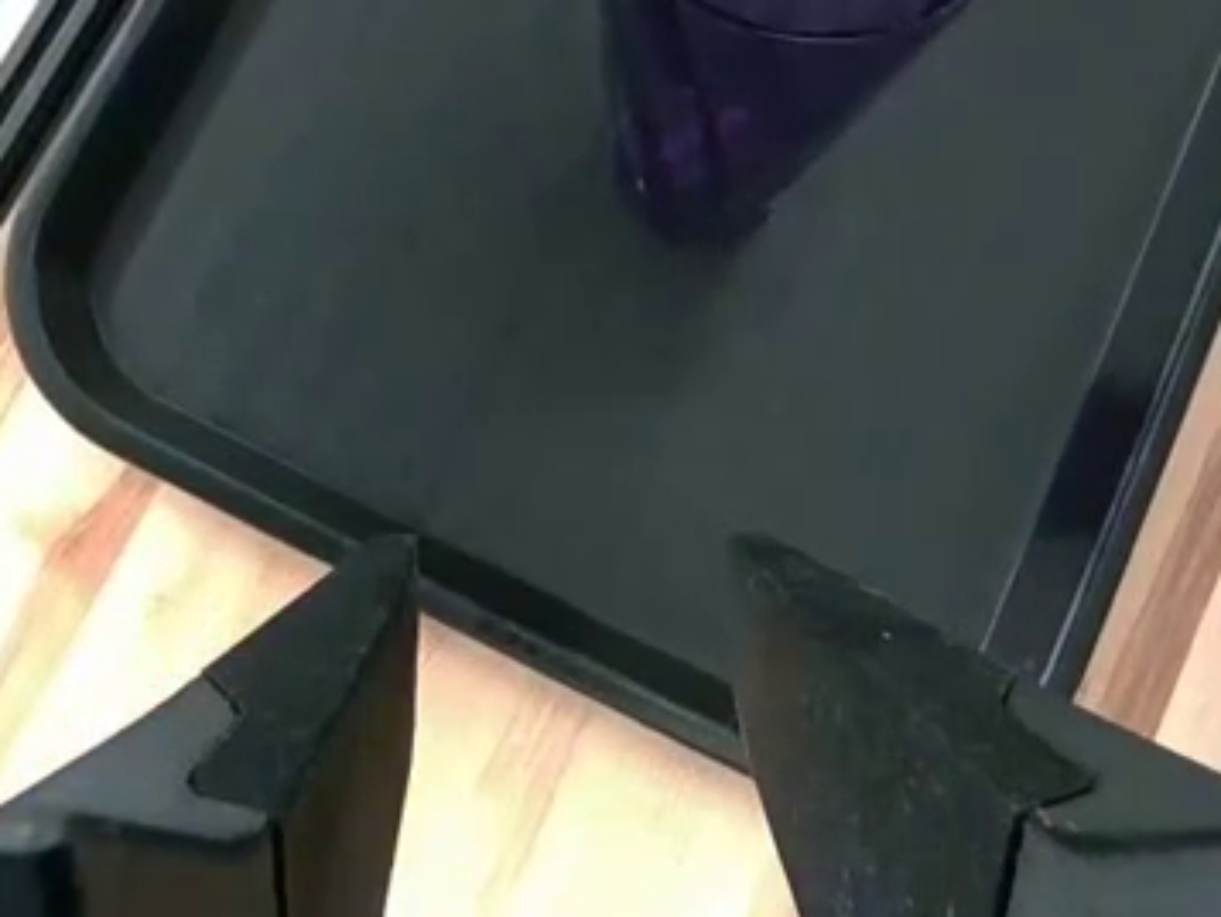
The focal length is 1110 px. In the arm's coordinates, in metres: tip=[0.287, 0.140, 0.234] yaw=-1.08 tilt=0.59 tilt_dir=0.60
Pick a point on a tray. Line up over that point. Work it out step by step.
Tray: pixel (357, 316)
Going straight down, the gripper lands at: (579, 641)
Offset right in the picture ≈ -0.070 m
Offset up in the picture ≈ 0.106 m
Picture right, in the arm's axes = (cos(yaw), sin(yaw)) = (cos(-1.08), sin(-1.08)) = (0.471, -0.882)
Picture up, in the arm's axes = (-sin(yaw), cos(yaw)) = (0.882, 0.471)
Move = offset right · picture right + offset up · picture up = -0.070 · (0.471, -0.882) + 0.106 · (0.882, 0.471) = (0.061, 0.112) m
Target = tip + move = (0.287, 0.140) + (0.061, 0.112) = (0.348, 0.252) m
Distance to move = √(0.061² + 0.112²) = 0.128 m
Lined up to begin with (within 0.02 m)? 0.128 ≥ 0.02, so no
